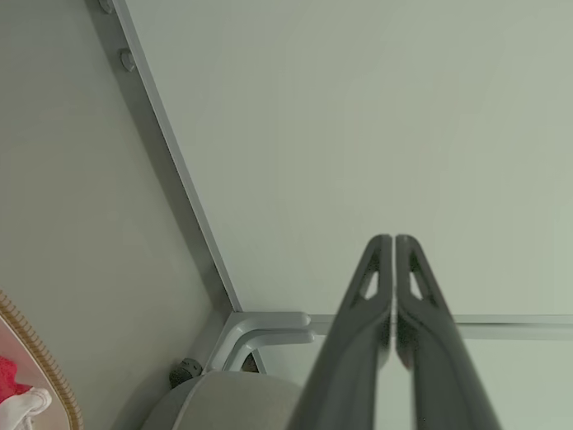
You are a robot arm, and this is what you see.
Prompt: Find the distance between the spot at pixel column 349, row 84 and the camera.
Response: 61.6 cm

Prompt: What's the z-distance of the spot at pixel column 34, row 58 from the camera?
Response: 60.5 cm

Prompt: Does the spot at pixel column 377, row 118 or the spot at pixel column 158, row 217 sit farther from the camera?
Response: the spot at pixel column 158, row 217

